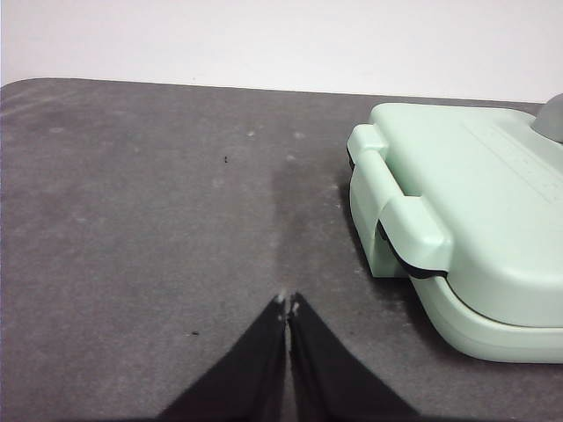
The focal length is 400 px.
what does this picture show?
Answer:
a pale mint green, rounded case-like object sits on the right side of a dark, mostly empty surface.
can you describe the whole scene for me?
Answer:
a dark, slightly mottled surface fills most of the view, with a plain pale background behind it. on the right there's a glossy mint green object with rounded corners and what look like hinges or latches, partly cut off by the edge. a blurry dark pointed shape pokes up from the bottom, probably part of the gripper.
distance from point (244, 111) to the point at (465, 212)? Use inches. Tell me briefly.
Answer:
Estimated: 16.6 inches.
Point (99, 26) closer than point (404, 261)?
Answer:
No.
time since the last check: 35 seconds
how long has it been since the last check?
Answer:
35 seconds
